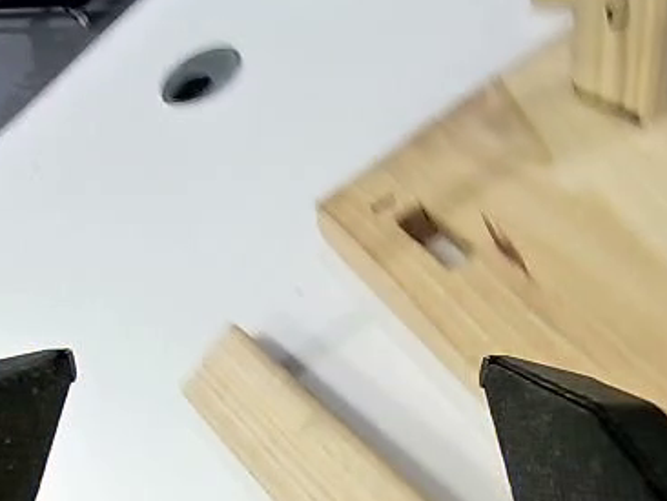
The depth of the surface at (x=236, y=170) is 30.8 cm.
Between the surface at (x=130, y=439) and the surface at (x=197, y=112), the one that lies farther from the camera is the surface at (x=197, y=112).
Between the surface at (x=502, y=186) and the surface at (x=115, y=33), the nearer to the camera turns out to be the surface at (x=502, y=186).
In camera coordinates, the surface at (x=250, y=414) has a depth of 19.9 cm.
